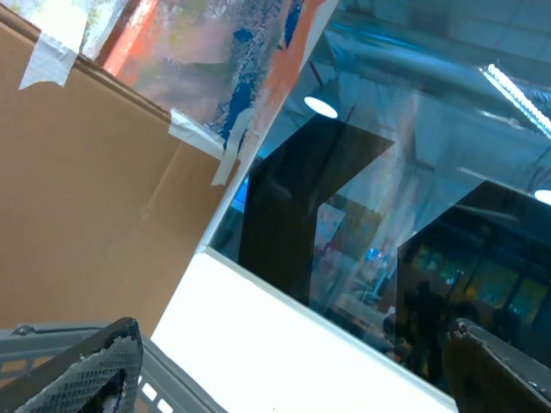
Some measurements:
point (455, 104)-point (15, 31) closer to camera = Point (15, 31).
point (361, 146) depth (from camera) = 0.858 m.
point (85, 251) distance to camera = 0.643 m.
